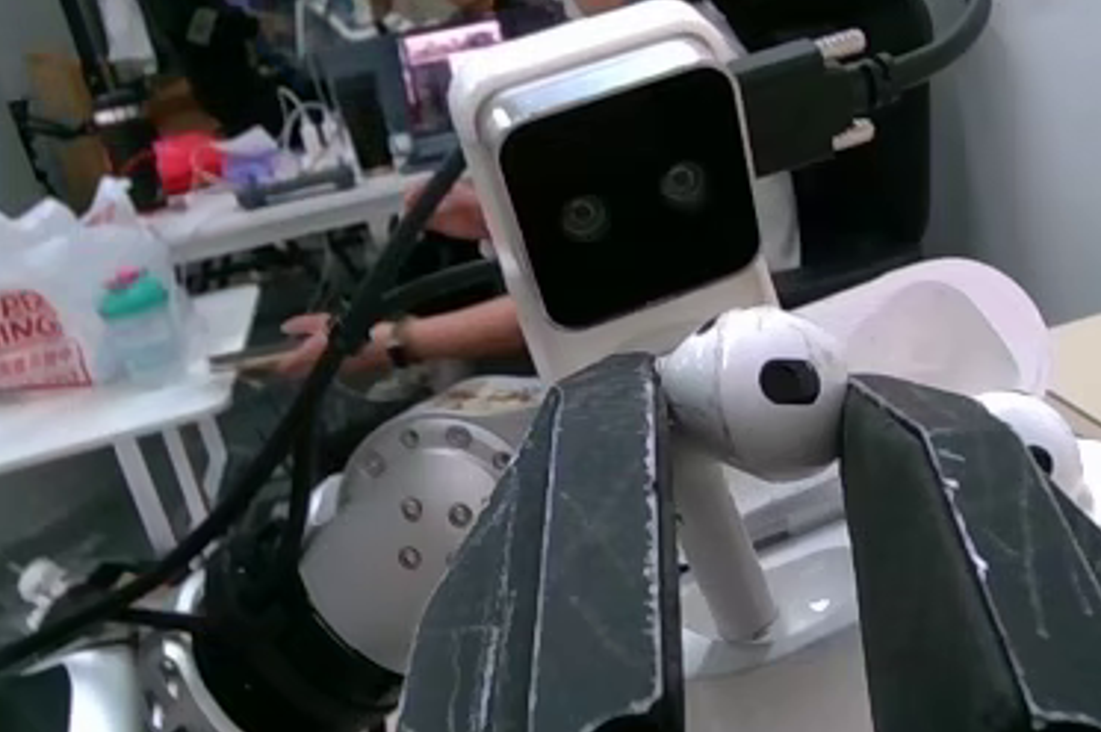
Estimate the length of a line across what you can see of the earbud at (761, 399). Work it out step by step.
True span ≈ 1.5 cm
Opposite edges: (732, 311), (787, 476)
Span in pixels = √((787 - 732)² + (476 - 311)²) = 174 px
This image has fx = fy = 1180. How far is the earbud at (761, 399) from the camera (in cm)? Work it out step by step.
Distance = focal length × true span / span in pixels = 1180 × 1.5 / 174 = 10.2 cm
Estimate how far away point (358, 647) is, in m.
0.28
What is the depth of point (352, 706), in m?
0.29
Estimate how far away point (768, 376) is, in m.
0.10
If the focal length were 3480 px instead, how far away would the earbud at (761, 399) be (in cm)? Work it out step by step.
Distance = focal length × true span / span in pixels = 3480 × 1.5 / 174 = 30.0 cm
